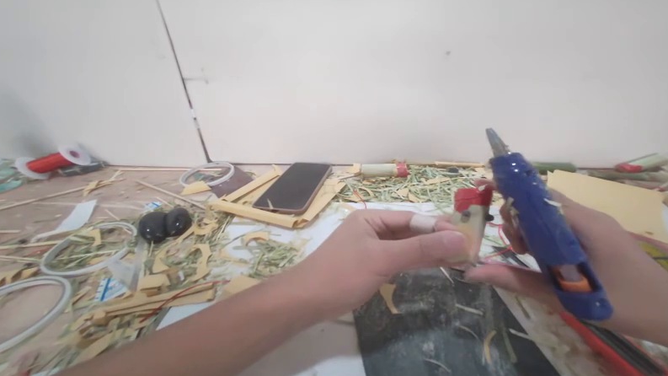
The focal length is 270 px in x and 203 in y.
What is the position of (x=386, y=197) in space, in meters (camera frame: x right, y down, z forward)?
(0.081, 0.018, 0.411)

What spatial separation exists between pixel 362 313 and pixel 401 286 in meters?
0.047

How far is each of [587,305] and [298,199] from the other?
0.327 metres

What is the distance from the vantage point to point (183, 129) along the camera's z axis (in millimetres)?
476

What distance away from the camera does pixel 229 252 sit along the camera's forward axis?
0.342 meters

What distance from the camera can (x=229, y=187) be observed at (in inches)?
18.21

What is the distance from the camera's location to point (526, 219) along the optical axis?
0.135m

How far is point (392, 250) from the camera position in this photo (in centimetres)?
17.2

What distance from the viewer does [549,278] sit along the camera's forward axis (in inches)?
5.67

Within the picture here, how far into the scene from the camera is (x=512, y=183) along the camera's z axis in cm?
13.5

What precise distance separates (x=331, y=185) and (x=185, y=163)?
0.296 m

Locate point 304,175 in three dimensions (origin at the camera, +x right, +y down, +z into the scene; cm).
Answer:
(-4.8, -3.1, 46.9)

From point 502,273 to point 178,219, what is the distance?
37.1 centimetres

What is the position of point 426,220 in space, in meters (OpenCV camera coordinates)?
(0.064, 0.029, 0.186)

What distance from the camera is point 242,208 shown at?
0.403 metres

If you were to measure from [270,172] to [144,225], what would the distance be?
7.68 inches

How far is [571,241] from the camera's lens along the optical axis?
128mm
